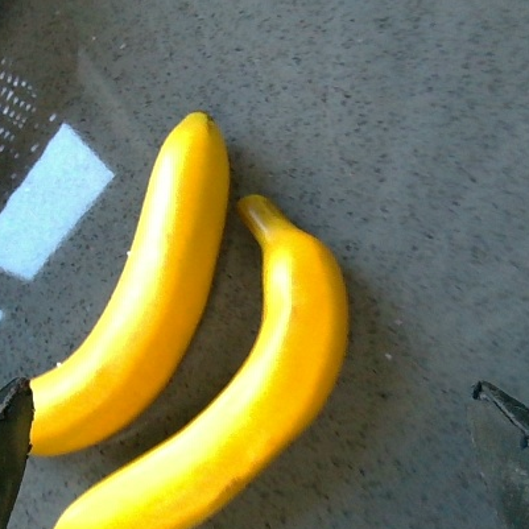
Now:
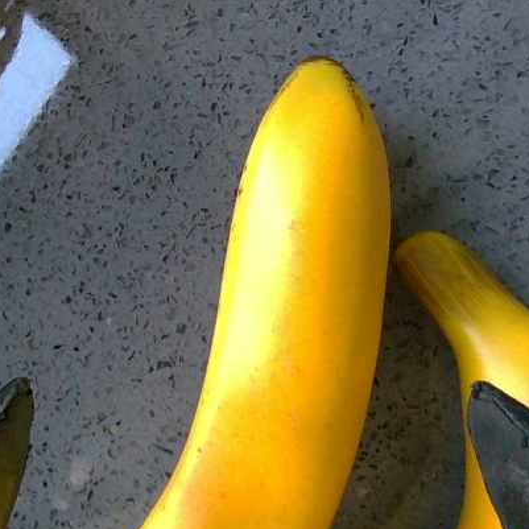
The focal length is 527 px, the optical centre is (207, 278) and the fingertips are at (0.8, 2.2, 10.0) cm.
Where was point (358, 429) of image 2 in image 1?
[205, 290]
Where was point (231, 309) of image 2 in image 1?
[142, 239]
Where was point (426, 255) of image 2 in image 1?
[250, 204]
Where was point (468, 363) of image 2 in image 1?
[262, 251]
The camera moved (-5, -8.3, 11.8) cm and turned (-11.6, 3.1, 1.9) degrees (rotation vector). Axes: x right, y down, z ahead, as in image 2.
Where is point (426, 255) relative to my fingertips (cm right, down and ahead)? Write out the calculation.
Same point in image 1: (250, 204)
Lens distortion: small
With the camera's turn undone = (250, 204) rotated by (11.6, -3.1, -1.9) degrees = (218, 90)
Parallax in x = 218 - 426 = -208 px
Pixels from centre = 218 - 207 = 11 px
Depth = (focal length × move right - pixels from centre × move ahead) / parallax = (527 × (-5) - 11 × 11.8) / (-208) = (-2635 - 129.8) / (-208) = -2764.8 / (-208) = 13.3 cm
Right of the camera = (x - centre x) × depth / focal length = (426 - 207) × 13.3 / 527 = 5.5 cm
Down from the camera = (y - centre y) × depth / focal length = (255 - 278) × 13.3 / 527 = -0.6 cm
From the fingertips = (right, down, depth) - fingertips = (5.5, -0.6, 13.3) - (0.8, 2.2, 10.0) = (4.7, -2.8, 3.3) cm
If I closed now, would that point be between the fingertips? no
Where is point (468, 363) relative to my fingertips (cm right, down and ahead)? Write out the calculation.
Same point in image 1: (262, 251)
Lens distortion: small
With the camera's turn undone = (262, 251) rotated by (11.6, -3.1, -1.9) degrees = (232, 140)
Parallax in x = 232 - 468 = -236 px
Pixels from centre = 232 - 207 = 25 px
Depth = (focal length × move right - pixels from centre × move ahead) / parallax = (527 × (-5) - 25 × 11.8) / (-236) = (-2635 - 295) / (-236) = -2930 / (-236) = 12.4 cm
Right of the camera = (x - centre x) × depth / focal length = (468 - 207) × 12.4 / 527 = 6.1 cm
Down from the camera = (y - centre y) × depth / focal length = (363 - 278) × 12.4 / 527 = 2.0 cm
From the fingertips = (right, down, depth) - fingertips = (6.1, 2.0, 12.4) - (0.8, 2.2, 10.0) = (5.3, -0.2, 2.4) cm
If I closed now, would that point be between the fingertips? no
